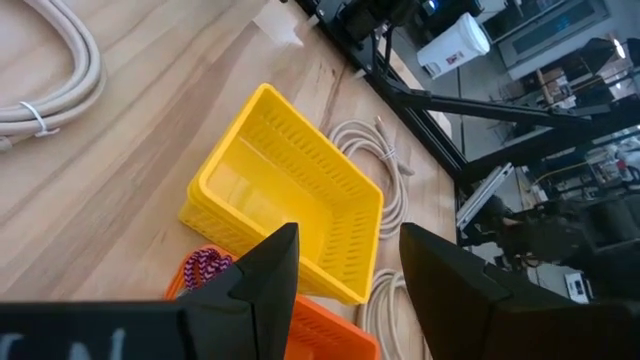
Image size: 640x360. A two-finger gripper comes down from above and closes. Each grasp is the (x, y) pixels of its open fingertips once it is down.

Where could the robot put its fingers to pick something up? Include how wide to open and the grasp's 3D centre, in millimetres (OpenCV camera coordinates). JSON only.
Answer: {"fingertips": [[378, 283], [395, 298]], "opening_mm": 33, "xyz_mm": [72, 122, 363]}

